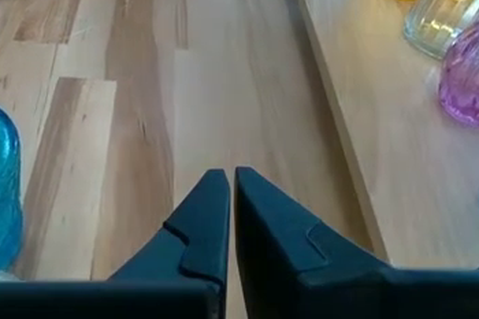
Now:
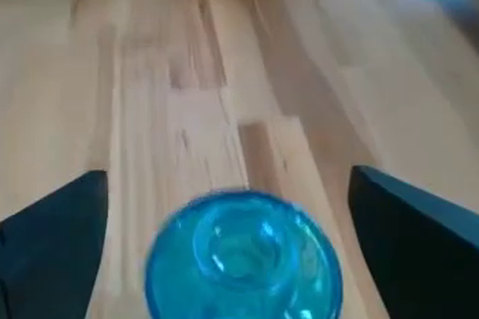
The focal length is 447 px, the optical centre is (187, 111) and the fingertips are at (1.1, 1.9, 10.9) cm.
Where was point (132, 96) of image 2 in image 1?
out of view
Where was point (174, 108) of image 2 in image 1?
[9, 53]
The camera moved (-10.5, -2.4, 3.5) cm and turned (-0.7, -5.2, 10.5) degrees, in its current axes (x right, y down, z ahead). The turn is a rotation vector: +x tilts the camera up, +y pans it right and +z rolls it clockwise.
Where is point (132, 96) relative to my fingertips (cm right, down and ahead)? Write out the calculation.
In image 1: out of view, so can't triangulate
Depth ≈ 33.9 cm
Right of the camera = (x - centre x) * depth / focal length = (132 - 187) * 33.9 / 447 = -4.2 cm
Down from the camera = (y - centre y) * depth / focal length = (96 - 111) * 33.9 / 447 = -1.1 cm
From the fingertips = (right, down, depth) - fingertips = (-4.2, -1.1, 33.9) - (1.1, 1.9, 10.9) = (-5.3, -3.0, 23.0) cm
Between the fingers? no
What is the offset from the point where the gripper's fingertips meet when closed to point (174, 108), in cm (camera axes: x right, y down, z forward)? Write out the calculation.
In image 1: (9, 53)
Lens distortion: small
Without the rotation = (9, 53) rotated by (0.7, 5.2, -10.5) degrees = (46, 78)
Shift in x = 46 - 174 = -128 px
Pixels from centre = 46 - 187 = -141 px
Depth = (focal length * move right - pixels from centre * move ahead) / shift = (447 * (-10.5) - (-141) * 3.5) / (-128) = (-4693.5 - (-493.5)) / (-128) = -4200 / (-128) = 32.8 cm
Right of the camera = (x - centre x) * depth / focal length = (174 - 187) * 32.8 / 447 = -1.0 cm
Down from the camera = (y - centre y) * depth / focal length = (108 - 111) * 32.8 / 447 = -0.2 cm
From the fingertips = (right, down, depth) - fingertips = (-1.0, -0.2, 32.8) - (1.1, 1.9, 10.9) = (-2.1, -2.1, 21.9) cm
Between the fingers? no
